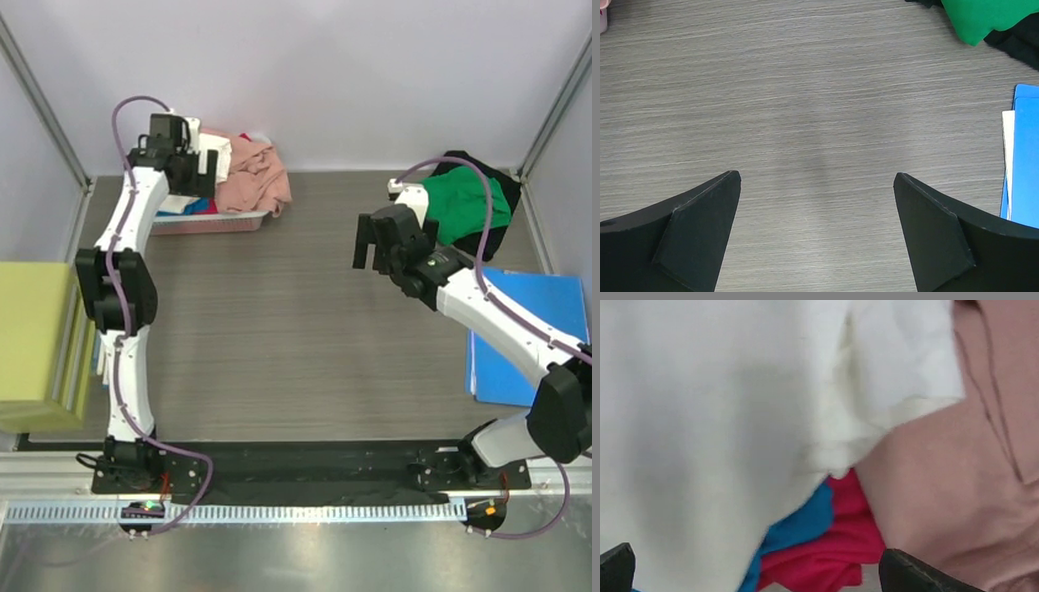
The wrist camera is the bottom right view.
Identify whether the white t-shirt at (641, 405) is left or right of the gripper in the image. left
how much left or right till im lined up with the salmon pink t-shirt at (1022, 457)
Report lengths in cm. 11.0 to the right
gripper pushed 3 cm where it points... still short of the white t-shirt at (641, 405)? Yes
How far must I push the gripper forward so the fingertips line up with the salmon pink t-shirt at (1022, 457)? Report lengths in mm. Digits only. 43
